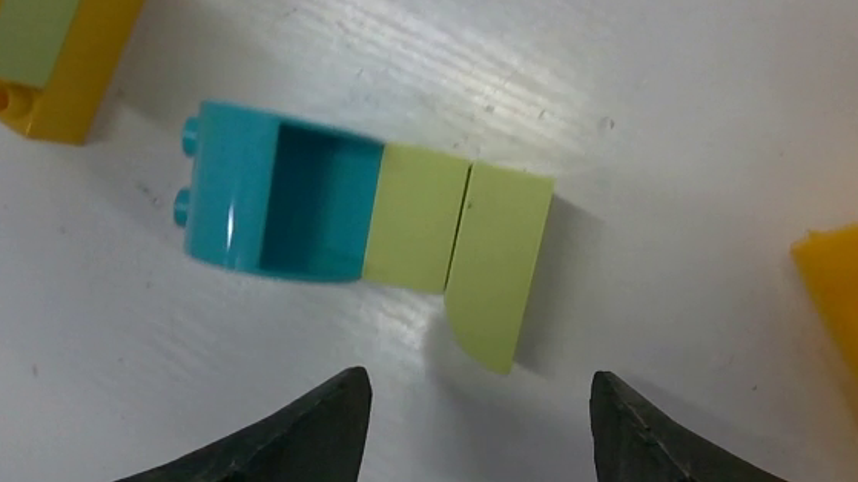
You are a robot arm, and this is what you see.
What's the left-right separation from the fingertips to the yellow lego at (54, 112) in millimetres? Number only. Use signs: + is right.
-123
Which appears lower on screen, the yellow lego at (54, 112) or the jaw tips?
the jaw tips
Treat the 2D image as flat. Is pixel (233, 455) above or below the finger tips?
below
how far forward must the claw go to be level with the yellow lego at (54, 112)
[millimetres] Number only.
71
